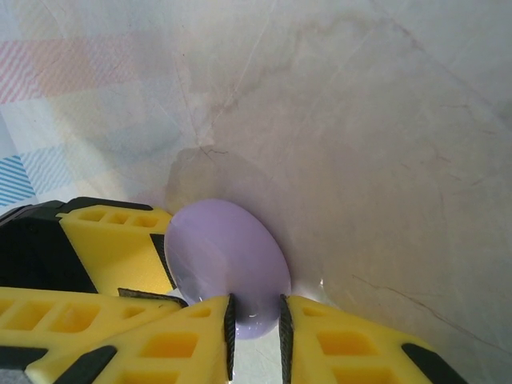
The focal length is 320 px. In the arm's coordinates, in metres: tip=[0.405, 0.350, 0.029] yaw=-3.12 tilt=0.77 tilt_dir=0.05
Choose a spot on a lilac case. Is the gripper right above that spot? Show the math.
Lilac case: at (228, 253)
Going straight down, the gripper lands at: (257, 311)
Gap right in the image ~ -0.011 m
Gap up in the image ~ 0.016 m
Image right, in the arm's axes = (cos(yaw), sin(yaw)) = (cos(-3.12), sin(-3.12)) = (-1.000, -0.022)
Image up, in the arm's axes = (-sin(yaw), cos(yaw)) = (0.022, -1.000)
Move = gap right * image right + gap up * image up = -0.011 * (-1.000, -0.022) + 0.016 * (0.022, -1.000) = (0.011, -0.016) m
Target = tip + move = (0.405, 0.350) + (0.011, -0.016) = (0.416, 0.334) m
Length of the move = sqrt(0.011**2 + (-0.016)**2) = 0.019 m
Lined up (within 0.02 m)? 0.019 < 0.02, so yes
